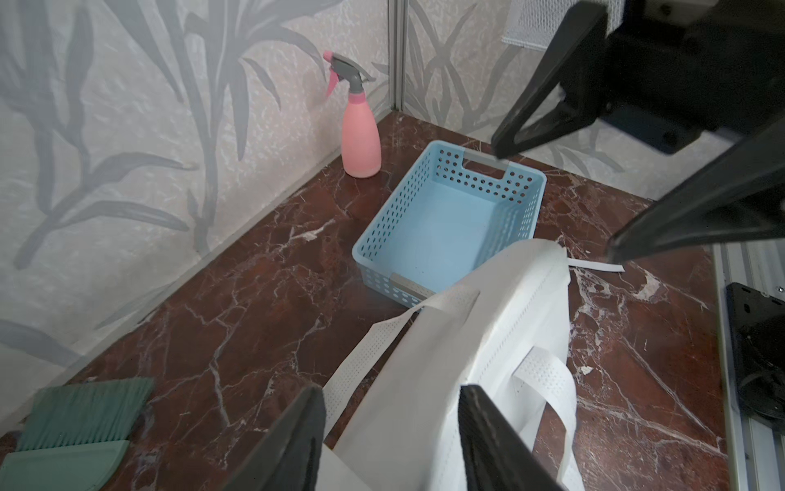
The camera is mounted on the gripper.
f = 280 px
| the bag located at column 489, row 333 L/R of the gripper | Right. |
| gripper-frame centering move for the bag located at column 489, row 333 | Right by 2 in; down by 1 in. |
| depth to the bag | 6 in. |
